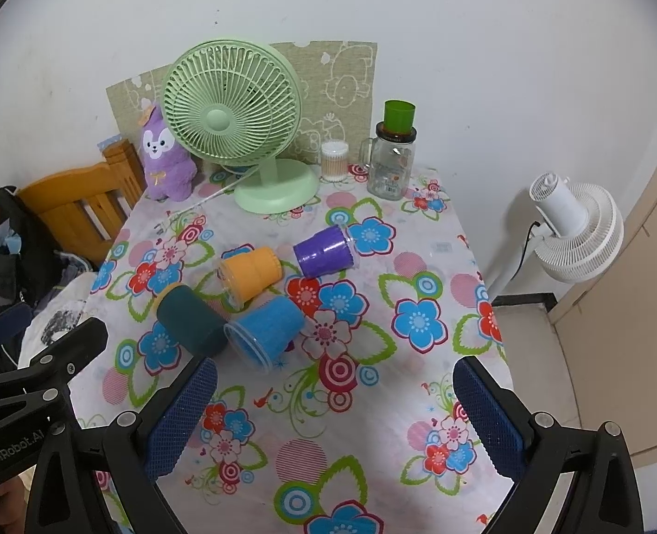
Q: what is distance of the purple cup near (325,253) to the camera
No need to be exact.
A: 39 centimeters
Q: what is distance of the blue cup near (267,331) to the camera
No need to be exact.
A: 31 centimeters
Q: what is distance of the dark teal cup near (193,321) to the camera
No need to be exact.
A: 33 centimeters
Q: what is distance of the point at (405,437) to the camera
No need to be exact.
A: 28 centimeters
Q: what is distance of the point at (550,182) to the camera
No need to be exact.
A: 50 centimeters
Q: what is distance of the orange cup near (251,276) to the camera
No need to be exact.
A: 37 centimeters
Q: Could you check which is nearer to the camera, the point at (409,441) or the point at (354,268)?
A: the point at (409,441)
